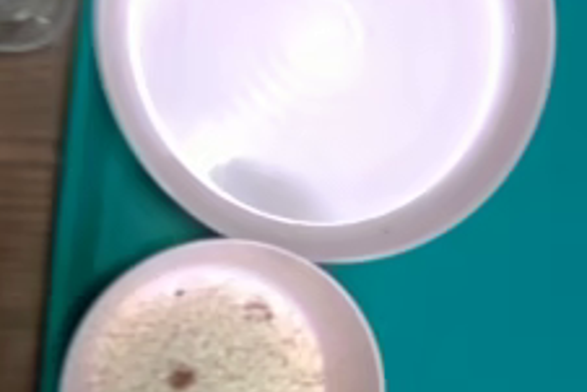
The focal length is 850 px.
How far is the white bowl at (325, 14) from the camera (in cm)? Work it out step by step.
True size ≈ 18.8 cm
Opposite edges: (94, 29), (554, 29)
Apparent size = 554 - 94 = 460 px
Depth = focal length · true size / apparent size = 850 · 18.8 / 460 = 34.7 cm
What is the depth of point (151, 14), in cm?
33.2
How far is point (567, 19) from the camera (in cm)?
37.0
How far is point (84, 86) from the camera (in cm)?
32.5
